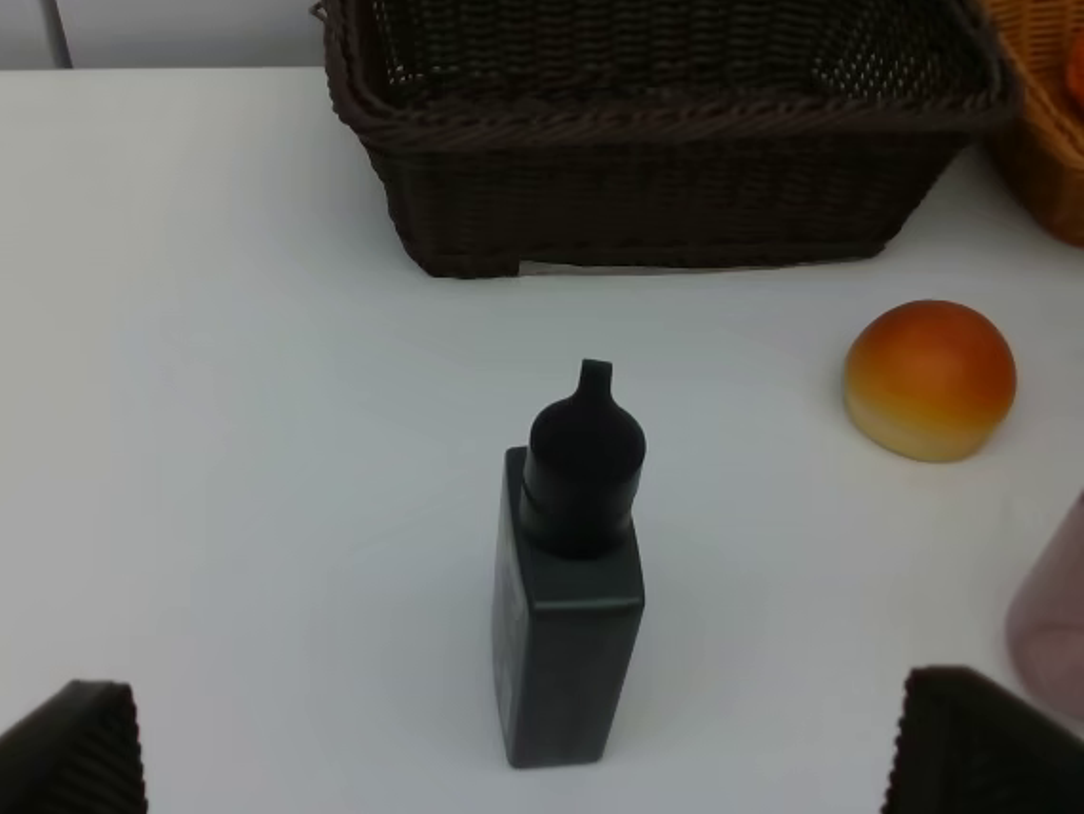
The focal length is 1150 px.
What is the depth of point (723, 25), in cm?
61.5
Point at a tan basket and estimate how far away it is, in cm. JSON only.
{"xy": [1035, 2], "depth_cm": 63.7}
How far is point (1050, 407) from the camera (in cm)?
50.2
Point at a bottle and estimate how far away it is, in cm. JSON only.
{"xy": [571, 582], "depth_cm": 29.5}
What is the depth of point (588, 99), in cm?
63.2
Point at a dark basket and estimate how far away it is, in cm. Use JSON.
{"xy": [596, 116], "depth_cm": 45.2}
